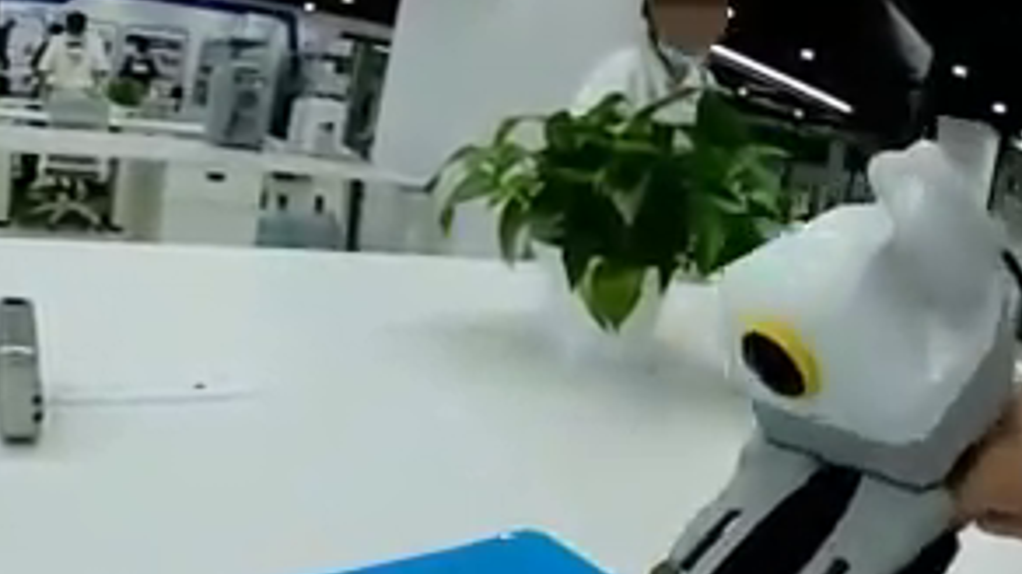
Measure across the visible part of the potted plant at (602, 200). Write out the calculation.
Actual size ~ 31.3 cm
Endpoints: (507, 258), (741, 117)
Apparent size = sqrt((741 - 507)**2 + (258 - 117)**2) = 273 px
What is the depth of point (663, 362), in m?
0.892
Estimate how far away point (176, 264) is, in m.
0.921
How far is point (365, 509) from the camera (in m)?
0.435
